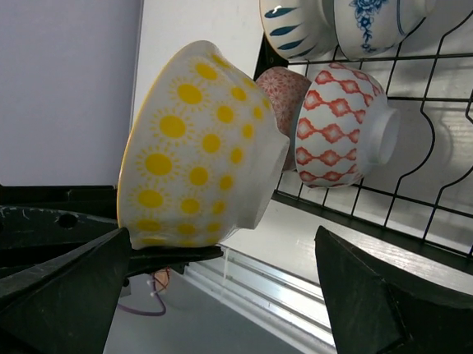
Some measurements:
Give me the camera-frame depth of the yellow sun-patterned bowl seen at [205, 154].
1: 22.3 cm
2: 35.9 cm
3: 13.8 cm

3

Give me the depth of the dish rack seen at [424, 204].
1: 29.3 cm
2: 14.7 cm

1

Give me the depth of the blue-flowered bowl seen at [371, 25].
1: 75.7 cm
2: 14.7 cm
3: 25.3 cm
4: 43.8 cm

3

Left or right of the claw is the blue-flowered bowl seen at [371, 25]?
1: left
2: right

2

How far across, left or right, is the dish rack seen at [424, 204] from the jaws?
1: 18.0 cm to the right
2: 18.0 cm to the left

1

